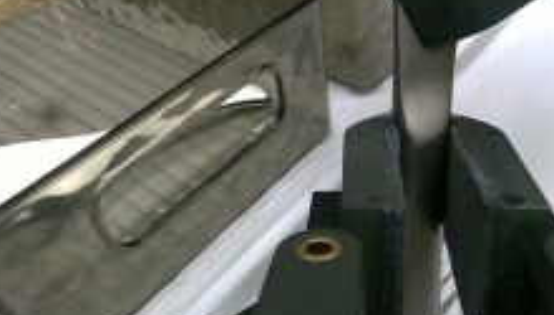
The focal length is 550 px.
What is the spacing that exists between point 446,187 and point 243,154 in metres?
0.130

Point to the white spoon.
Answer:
(28, 167)

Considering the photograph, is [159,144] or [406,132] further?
[159,144]

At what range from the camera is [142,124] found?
0.567 ft

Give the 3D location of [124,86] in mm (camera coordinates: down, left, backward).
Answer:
(-39, 81, -312)

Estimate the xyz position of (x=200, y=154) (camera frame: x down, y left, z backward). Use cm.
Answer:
(-0.1, 3.4, -26.0)

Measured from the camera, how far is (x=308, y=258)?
6.6 centimetres

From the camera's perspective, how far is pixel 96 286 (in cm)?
19.0

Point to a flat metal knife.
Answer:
[419,94]

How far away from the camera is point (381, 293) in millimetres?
75

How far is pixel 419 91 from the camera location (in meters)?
0.088

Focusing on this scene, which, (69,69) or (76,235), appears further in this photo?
(69,69)

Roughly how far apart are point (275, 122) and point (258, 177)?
24 mm

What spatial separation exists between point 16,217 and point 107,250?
36 millimetres

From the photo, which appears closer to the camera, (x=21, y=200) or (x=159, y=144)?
(x=21, y=200)

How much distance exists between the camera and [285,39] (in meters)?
0.209

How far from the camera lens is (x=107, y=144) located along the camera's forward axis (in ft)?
0.548

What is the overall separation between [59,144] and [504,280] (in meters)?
0.230

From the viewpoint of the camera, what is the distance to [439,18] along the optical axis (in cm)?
8.9
